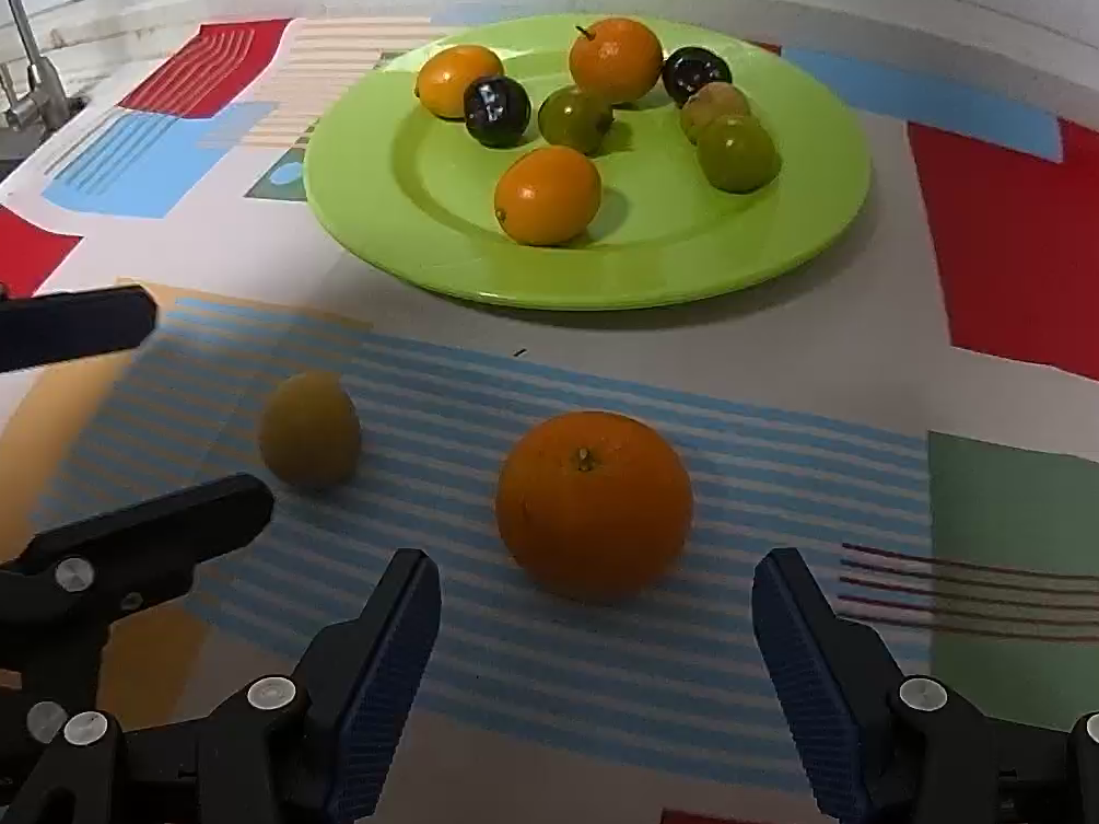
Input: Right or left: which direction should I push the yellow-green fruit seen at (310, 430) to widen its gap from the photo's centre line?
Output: left
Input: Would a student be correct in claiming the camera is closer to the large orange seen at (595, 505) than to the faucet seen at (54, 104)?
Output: yes
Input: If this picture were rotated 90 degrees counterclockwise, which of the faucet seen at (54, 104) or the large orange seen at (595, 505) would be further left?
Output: the faucet
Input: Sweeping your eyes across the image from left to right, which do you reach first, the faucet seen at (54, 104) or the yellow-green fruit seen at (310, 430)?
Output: the faucet
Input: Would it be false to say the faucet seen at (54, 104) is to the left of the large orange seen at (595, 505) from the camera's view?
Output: no
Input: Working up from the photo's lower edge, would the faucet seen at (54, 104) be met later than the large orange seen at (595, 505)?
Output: yes
